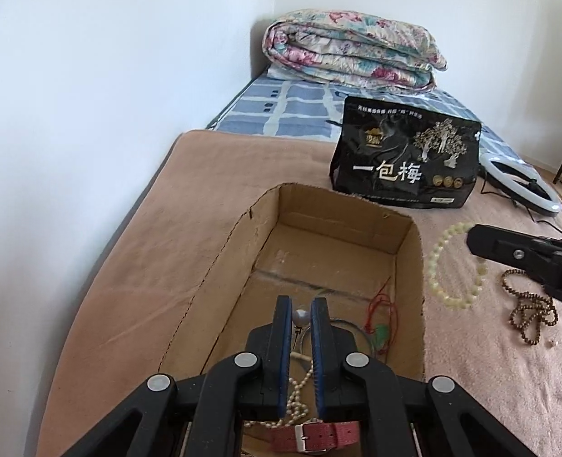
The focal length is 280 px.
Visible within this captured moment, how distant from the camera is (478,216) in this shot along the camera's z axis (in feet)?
1.31

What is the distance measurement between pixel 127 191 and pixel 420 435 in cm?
42.5

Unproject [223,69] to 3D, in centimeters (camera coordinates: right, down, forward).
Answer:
(-16.7, -44.1, 68.1)

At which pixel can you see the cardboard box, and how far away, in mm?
(416, 275), 240 mm

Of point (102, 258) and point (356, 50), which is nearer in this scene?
point (102, 258)

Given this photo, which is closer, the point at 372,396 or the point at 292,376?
the point at 372,396

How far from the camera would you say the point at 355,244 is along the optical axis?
13.02 inches

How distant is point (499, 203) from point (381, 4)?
1.30m

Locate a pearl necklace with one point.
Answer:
(298,395)

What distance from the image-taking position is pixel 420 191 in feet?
1.27

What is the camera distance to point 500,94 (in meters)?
1.22

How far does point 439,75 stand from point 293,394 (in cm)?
173.5

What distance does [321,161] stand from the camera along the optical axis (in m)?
0.48

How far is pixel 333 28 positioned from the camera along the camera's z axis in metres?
0.83

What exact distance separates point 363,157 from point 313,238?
0.452 feet

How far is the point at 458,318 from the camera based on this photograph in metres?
0.26

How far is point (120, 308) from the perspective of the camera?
0.25 m

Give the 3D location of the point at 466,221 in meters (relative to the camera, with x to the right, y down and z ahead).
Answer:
(0.302, -0.013, 0.385)

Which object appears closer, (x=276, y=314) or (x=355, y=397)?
(x=355, y=397)
